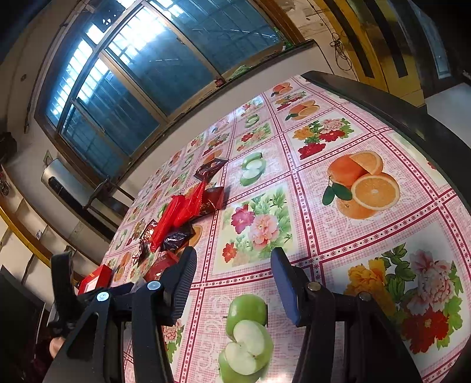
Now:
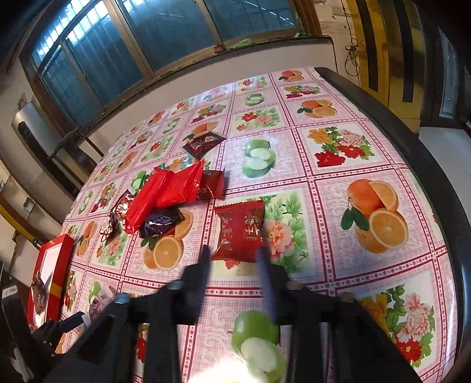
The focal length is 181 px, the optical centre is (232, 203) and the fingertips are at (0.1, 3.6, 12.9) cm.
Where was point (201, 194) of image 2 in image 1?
[207, 208]
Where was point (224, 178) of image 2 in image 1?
[224, 191]
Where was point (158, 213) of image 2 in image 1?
[175, 231]
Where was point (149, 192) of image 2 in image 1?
[166, 215]
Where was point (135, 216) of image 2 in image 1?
[157, 236]
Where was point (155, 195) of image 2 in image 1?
[171, 217]
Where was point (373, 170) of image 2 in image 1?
[353, 144]
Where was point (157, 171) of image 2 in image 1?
[173, 198]
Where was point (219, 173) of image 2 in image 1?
[220, 188]
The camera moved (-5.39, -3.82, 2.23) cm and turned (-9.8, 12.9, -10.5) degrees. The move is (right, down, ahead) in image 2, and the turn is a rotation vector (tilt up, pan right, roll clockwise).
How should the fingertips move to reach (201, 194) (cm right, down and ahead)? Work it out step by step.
Same point in image 1: (207, 208)
Lens distortion: small
Corrected for the turn = (207, 208) rotated by (9.8, -12.9, 10.5) degrees = (165, 167)
Disparity in x = 165 - 201 = -36 px
Pixels from centre = 165 - 232 = -67 px
Depth = (focal length * move right - pixels from centre * move ahead) / disparity = (181 * (-5.39) - (-67) * 2.23) / (-36) = (-975.59 - (-149.41)) / (-36) = -826.18 / (-36) = 22.9 cm
Right of the camera = (x - centre x) * depth / focal length = (201 - 232) * 22.9 / 181 = -3.9 cm
Down from the camera = (y - centre y) * depth / focal length = (194 - 203) * 22.9 / 181 = -1.1 cm
Offset = (right, down, depth) - fingertips = (-3.9, -1.1, 22.9) - (0.1, 3.6, 12.9) = (-4.0, -4.7, 10.0) cm
Between the fingers? no
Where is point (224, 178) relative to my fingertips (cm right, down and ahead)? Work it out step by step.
Same point in image 1: (224, 191)
Lens distortion: small
Corrected for the turn = (224, 191) rotated by (9.8, -12.9, 10.5) degrees = (187, 153)
Disparity in x = 187 - 224 = -37 px
Pixels from centre = 187 - 232 = -45 px
Depth = (focal length * move right - pixels from centre * move ahead) / disparity = (181 * (-5.39) - (-45) * 2.23) / (-37) = (-975.59 - (-100.35)) / (-37) = -875.24 / (-37) = 23.7 cm
Right of the camera = (x - centre x) * depth / focal length = (224 - 232) * 23.7 / 181 = -1.0 cm
Down from the camera = (y - centre y) * depth / focal length = (178 - 203) * 23.7 / 181 = -3.3 cm
Offset = (right, down, depth) - fingertips = (-1.0, -3.3, 23.7) - (0.1, 3.6, 12.9) = (-1.1, -6.9, 10.8) cm
Between the fingers? no
